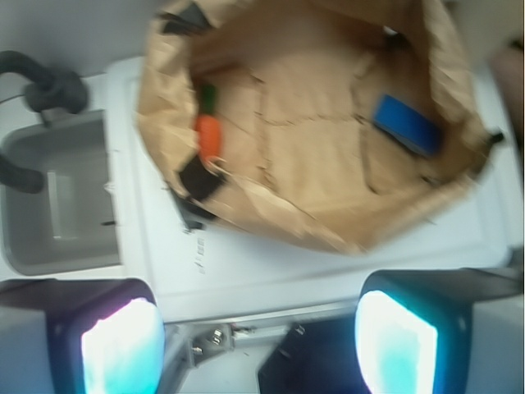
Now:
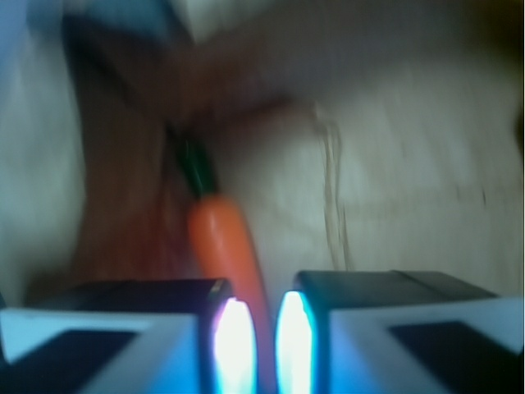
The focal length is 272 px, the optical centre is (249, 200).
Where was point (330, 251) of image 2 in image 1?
[259, 144]
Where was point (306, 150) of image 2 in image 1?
[248, 94]
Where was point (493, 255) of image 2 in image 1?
[335, 146]
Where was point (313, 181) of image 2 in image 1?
[252, 110]
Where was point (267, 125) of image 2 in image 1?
[229, 81]
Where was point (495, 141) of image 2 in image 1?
[339, 93]
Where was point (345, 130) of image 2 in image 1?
[268, 85]
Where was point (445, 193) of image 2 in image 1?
[313, 117]
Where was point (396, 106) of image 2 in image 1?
[294, 74]
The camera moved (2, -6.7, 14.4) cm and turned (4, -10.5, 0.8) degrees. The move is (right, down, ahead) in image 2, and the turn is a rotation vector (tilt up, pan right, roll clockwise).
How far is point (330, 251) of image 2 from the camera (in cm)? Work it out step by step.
Same point in image 1: (259, 144)
Lens distortion: small
Without the rotation = (259, 144) rotated by (-4, 10.5, -0.8) degrees = (309, 162)
Shift in y = 162 - 251 = -89 px
Pixels from centre = 162 - 200 = -38 px
Depth = (focal length * move down - pixels from centre * move ahead) / shift = (272 * (-6.7) - (-38) * 14.4) / (-89) = (-1822.4 - (-547.2)) / (-89) = -1275.2 / (-89) = 14.3 cm
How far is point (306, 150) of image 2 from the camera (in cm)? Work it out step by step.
Same point in image 1: (248, 94)
Lens distortion: small
Without the rotation = (248, 94) rotated by (-4, 10.5, -0.8) degrees = (296, 114)
Shift in y = 114 - 150 = -36 px
Pixels from centre = 114 - 200 = -86 px
Depth = (focal length * move down - pixels from centre * move ahead) / shift = (272 * (-6.7) - (-86) * 14.4) / (-36) = (-1822.4 - (-1238.4)) / (-36) = -584 / (-36) = 16.2 cm
